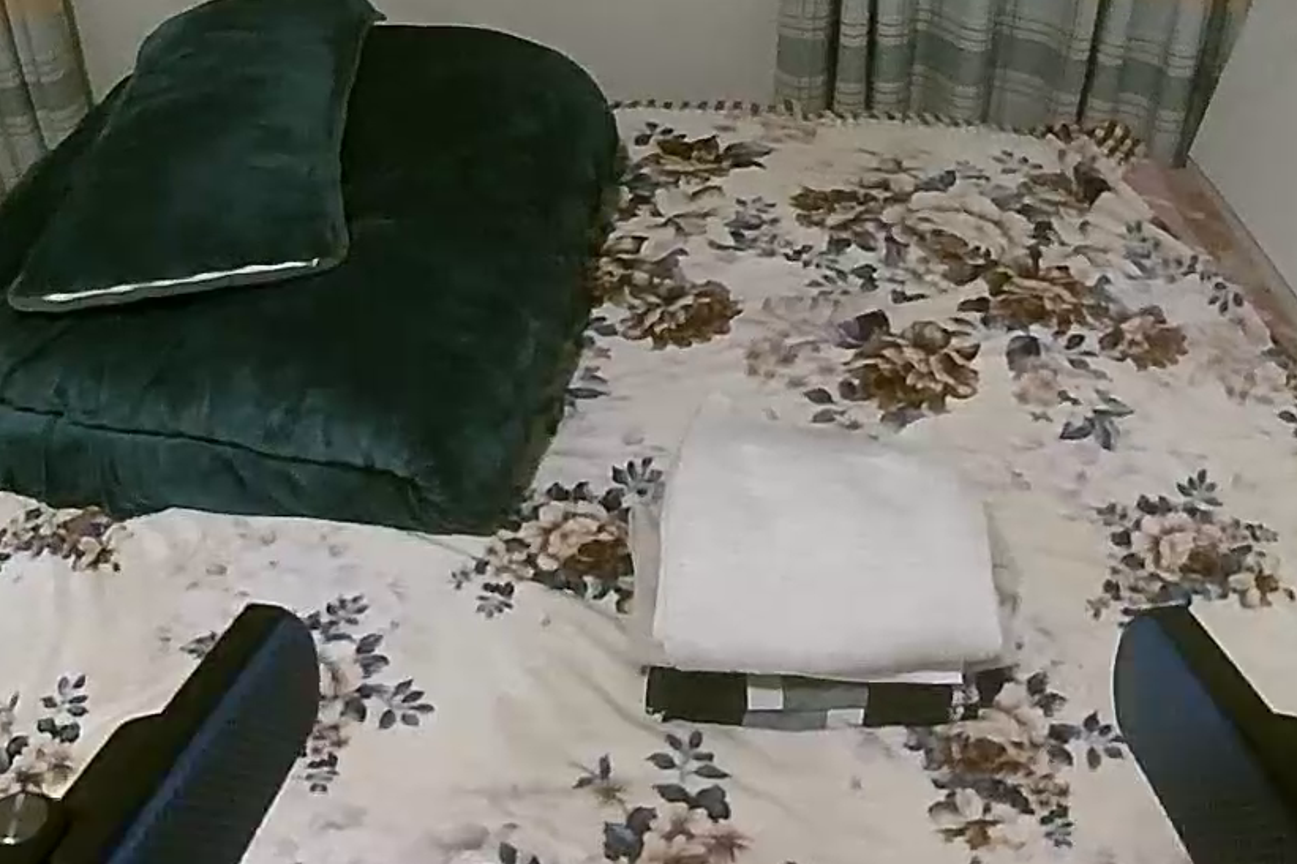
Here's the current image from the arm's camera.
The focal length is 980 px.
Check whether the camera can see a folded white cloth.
Yes
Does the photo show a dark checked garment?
Yes
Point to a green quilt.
(264, 330)
